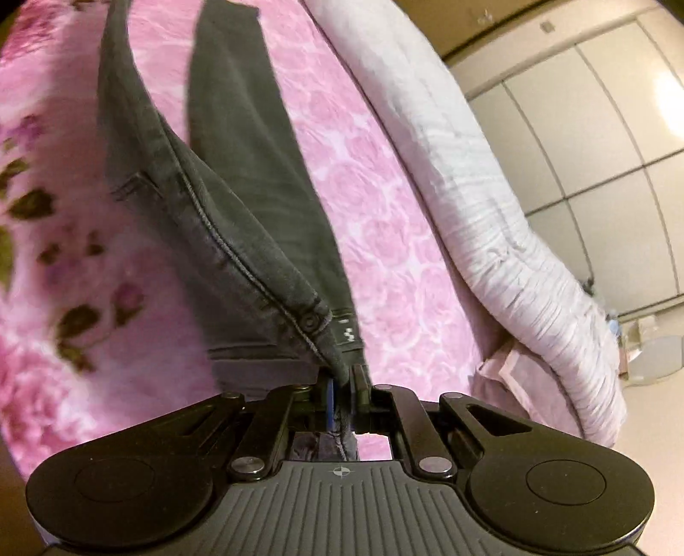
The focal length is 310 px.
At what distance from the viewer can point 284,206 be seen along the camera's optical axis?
1.372ft

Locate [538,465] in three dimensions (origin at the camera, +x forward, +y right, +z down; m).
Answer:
(0.048, 0.040, 0.033)

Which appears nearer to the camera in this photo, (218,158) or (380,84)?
(218,158)

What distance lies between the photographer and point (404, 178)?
0.629 meters

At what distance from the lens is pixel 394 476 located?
0.173 ft

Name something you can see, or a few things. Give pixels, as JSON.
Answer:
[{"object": "dark grey jeans", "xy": [240, 239]}]

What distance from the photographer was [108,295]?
0.853 feet

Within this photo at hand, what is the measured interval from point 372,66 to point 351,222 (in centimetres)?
49.8

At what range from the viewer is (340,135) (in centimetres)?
54.4

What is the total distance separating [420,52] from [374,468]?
100.8 cm

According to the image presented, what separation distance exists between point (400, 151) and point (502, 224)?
0.287 meters

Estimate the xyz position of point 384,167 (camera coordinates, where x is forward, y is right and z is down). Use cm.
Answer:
(59.6, 9.6, -26.4)

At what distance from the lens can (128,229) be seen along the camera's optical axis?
0.282 metres

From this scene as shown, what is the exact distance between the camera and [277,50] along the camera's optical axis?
0.536 meters

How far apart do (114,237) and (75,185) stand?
84 millimetres

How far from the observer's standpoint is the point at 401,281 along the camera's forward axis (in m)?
0.529

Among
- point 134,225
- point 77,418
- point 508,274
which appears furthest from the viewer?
point 508,274

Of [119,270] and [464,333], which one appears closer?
[119,270]
